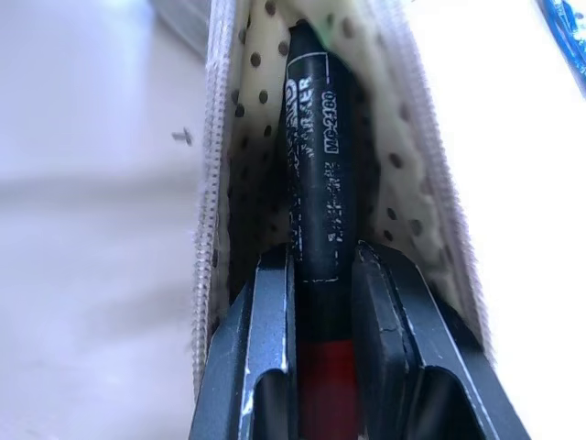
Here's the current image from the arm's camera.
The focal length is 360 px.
How far off is the marker @ (316,183) from whoever took this picture, in metres?

0.088m

The spot at (323,376) — depth, in metres?

0.086m

The spot at (448,256) closer than 0.04m to the lens? Yes or no?

No

I need the actual distance from the marker @ (316,183) to the spot at (217,245), not the on-screen one. [metres]

0.028m

closest to cam between the spot at (97,313) and the spot at (203,344)?

The spot at (203,344)

depth from camera for the spot at (322,149)
[metres]

0.088m

Any idea how far the spot at (323,376) is from the spot at (97,313), in metres?

0.086m

